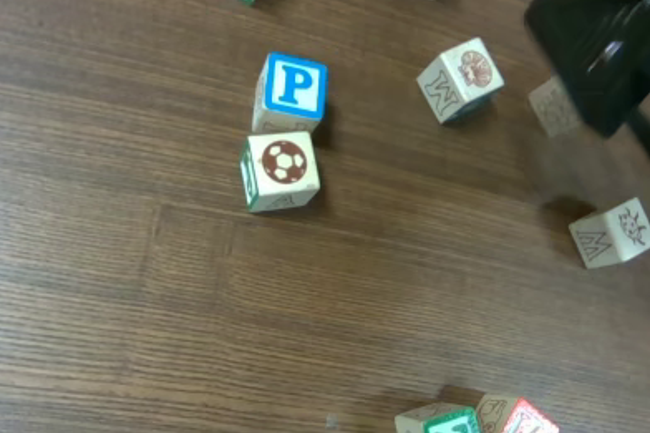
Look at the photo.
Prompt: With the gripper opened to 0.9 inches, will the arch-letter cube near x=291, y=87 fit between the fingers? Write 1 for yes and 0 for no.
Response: 0

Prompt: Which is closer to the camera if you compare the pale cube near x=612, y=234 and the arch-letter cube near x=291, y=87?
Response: the arch-letter cube

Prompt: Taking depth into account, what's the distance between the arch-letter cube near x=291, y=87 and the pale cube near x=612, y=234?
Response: 7.8 inches

